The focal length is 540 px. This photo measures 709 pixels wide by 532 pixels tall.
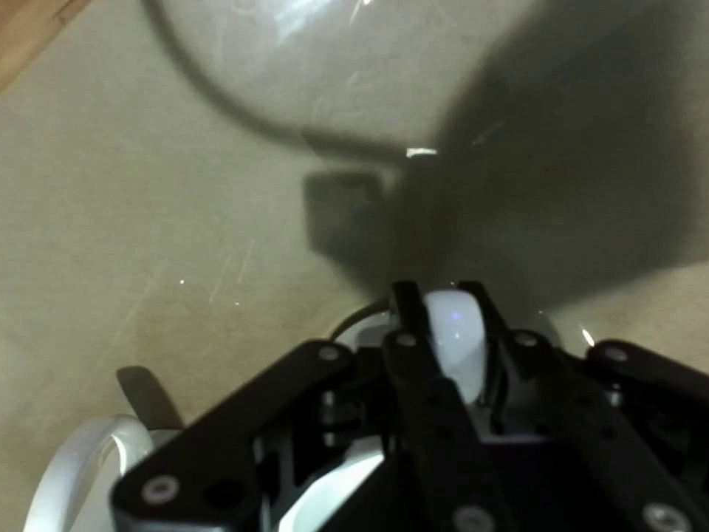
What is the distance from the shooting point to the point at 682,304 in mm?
197

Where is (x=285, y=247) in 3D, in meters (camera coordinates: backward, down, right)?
(-0.192, -0.007, -0.025)

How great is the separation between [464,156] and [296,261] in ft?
0.23

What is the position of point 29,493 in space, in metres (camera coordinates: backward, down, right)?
(-0.280, 0.119, -0.170)

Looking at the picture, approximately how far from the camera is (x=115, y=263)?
19.9 cm

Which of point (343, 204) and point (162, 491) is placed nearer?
point (162, 491)

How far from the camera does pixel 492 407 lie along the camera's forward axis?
5.43 inches

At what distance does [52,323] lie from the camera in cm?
21.6

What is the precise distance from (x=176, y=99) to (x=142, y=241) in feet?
0.18

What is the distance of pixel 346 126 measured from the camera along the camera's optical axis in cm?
16.7

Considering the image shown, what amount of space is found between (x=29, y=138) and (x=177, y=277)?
0.07 meters

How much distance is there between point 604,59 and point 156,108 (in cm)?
13.2

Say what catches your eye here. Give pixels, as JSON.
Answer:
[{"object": "smaller mug", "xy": [343, 483]}]

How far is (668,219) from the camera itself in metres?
0.18

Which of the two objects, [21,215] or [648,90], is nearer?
[648,90]

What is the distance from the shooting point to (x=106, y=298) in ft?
0.68

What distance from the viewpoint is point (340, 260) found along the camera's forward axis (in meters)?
0.19
